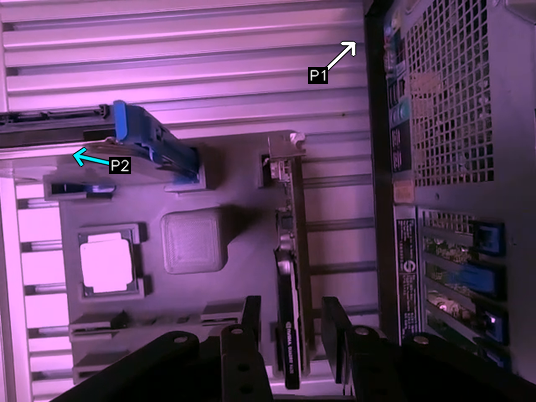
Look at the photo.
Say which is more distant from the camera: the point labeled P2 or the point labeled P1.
I'd go with the point labeled P1.
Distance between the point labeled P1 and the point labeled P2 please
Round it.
Close to 25 centimetres.
